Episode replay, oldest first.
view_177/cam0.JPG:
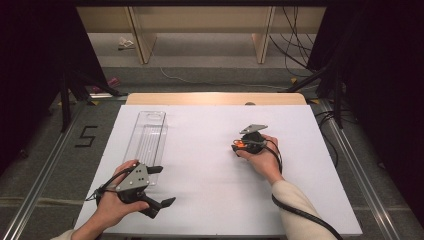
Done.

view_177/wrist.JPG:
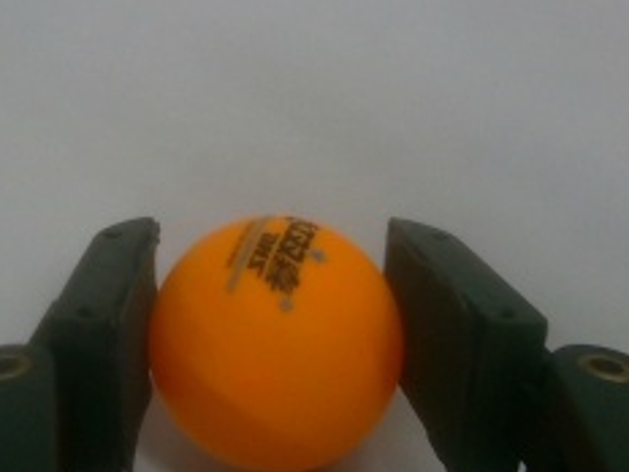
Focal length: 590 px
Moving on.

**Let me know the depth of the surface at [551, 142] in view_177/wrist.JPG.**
15.7 cm

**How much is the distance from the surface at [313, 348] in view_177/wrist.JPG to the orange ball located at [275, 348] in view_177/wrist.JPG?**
0.4 cm

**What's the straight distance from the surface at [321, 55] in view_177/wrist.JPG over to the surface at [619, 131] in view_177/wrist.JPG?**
7.7 cm

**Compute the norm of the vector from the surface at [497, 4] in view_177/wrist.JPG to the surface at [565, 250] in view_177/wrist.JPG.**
7.9 cm

